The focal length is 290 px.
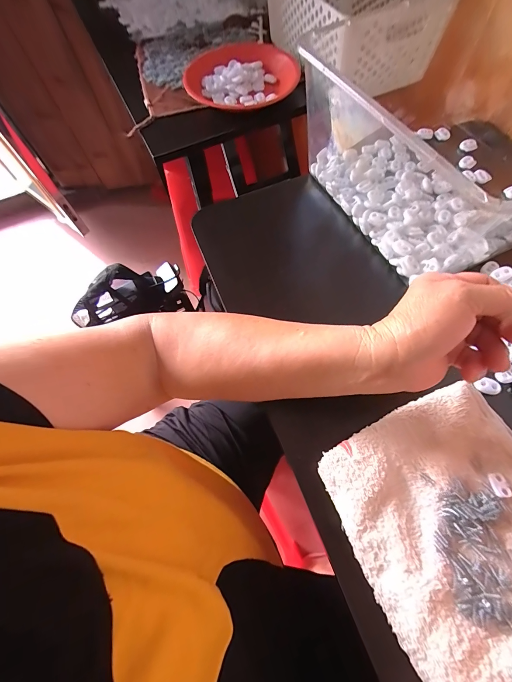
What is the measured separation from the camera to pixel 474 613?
20.8 centimetres

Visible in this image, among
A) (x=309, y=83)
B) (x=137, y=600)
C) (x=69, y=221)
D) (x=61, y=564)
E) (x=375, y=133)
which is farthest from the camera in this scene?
(x=69, y=221)

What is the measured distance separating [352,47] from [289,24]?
0.194 m

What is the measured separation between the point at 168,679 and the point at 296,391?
0.624 ft

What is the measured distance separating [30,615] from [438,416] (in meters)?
0.306

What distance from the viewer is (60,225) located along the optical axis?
1441 millimetres

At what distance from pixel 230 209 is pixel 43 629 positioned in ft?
1.468

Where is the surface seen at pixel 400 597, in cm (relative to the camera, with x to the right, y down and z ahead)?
(10.5, 18.7, 21.4)

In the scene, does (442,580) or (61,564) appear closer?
(61,564)

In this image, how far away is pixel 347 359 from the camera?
225 millimetres

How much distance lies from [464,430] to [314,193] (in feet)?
1.150

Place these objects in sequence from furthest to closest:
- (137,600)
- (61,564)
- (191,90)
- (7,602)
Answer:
(191,90) > (137,600) > (61,564) > (7,602)

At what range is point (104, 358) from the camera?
0.822 ft

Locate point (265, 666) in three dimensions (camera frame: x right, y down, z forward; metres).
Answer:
(0.013, 0.443, 0.400)

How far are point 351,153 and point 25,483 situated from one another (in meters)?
0.523

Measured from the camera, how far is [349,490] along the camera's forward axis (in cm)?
23.9

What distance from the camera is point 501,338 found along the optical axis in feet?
0.786

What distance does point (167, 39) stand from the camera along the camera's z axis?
62.6cm

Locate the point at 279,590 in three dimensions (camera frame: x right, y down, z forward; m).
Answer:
(0.037, 0.386, 0.454)

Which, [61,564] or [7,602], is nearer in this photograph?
[7,602]

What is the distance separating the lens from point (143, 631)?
16.6 cm

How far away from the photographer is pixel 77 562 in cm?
15.6
